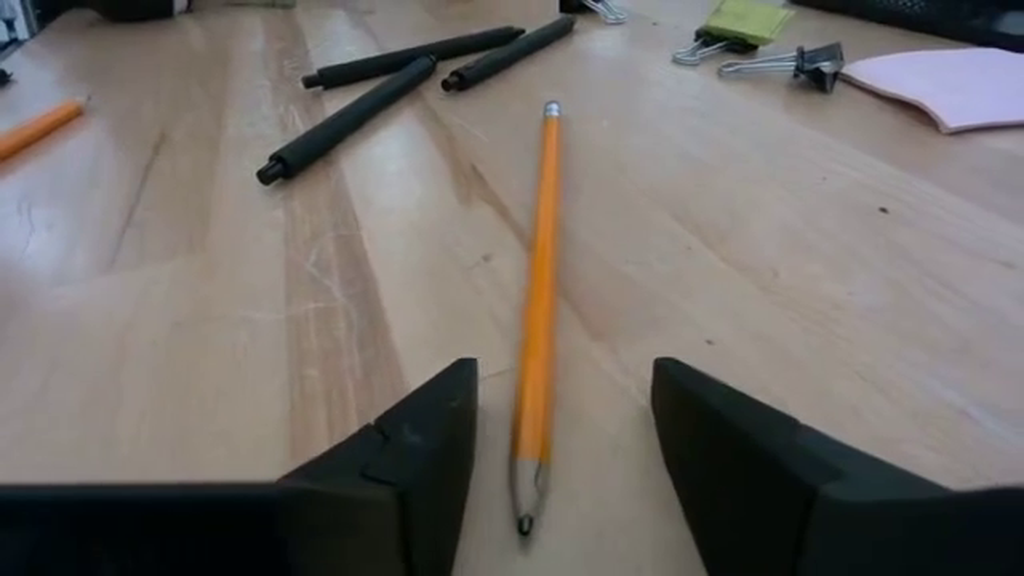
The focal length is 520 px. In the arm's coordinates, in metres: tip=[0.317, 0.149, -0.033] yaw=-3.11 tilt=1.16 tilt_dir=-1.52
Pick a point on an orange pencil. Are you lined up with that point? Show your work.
Orange pencil: at (538, 304)
Going straight down, the gripper lands at: (564, 392)
Gap right in the image ≈ -0.005 m
Gap up in the image ≈ 0.023 m
Image right, in the arm's axes = (cos(yaw), sin(yaw)) = (cos(-3.11), sin(-3.11)) = (-1.000, -0.032)
Image up, in the arm's axes = (-sin(yaw), cos(yaw)) = (0.032, -1.000)
Move = gap right × image right + gap up × image up = -0.005 × (-1.000, -0.032) + 0.023 × (0.032, -1.000) = (0.006, -0.023) m
Goal = tip + move = (0.317, 0.149) + (0.006, -0.023) = (0.323, 0.126) m
Distance to move = √(0.006² + (-0.023)²) = 0.024 m
Lined up (within 0.02 m)? 0.024 ≥ 0.02, so no
